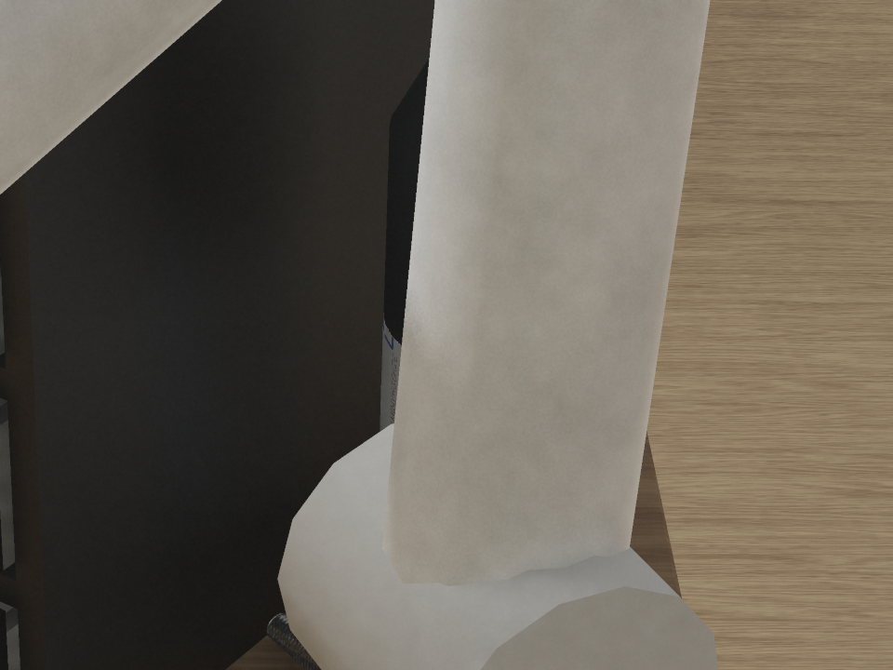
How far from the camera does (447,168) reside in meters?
0.732

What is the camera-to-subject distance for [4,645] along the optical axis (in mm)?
976

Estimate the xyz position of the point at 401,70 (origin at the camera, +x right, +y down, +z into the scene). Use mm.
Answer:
(-17, -102, 1058)

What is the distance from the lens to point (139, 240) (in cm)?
93.9

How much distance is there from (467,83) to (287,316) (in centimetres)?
33.5

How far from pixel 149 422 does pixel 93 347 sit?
0.054 meters

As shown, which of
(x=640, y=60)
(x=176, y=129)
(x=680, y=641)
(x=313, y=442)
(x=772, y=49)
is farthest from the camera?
(x=772, y=49)

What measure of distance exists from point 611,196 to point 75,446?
28.9 cm

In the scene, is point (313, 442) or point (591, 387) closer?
point (591, 387)

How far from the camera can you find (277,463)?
3.503 ft

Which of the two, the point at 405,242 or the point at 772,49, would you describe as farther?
the point at 772,49

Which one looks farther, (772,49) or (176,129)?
(772,49)

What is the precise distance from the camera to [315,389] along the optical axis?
1.076 metres

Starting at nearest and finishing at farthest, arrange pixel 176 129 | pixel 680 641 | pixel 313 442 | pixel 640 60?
1. pixel 640 60
2. pixel 680 641
3. pixel 176 129
4. pixel 313 442

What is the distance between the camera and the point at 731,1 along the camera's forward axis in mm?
3541

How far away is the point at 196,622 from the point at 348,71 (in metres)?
0.219

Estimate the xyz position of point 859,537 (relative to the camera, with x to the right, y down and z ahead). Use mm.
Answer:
(374, 183, 2480)

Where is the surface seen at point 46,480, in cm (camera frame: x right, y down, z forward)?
(-13.7, 5.0, 93.4)

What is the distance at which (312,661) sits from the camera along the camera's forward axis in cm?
106.1

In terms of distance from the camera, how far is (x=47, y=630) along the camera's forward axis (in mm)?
963

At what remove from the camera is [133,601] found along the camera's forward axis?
3.303 feet

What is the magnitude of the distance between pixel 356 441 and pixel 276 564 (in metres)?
0.063

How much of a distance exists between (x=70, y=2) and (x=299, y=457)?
0.490 meters
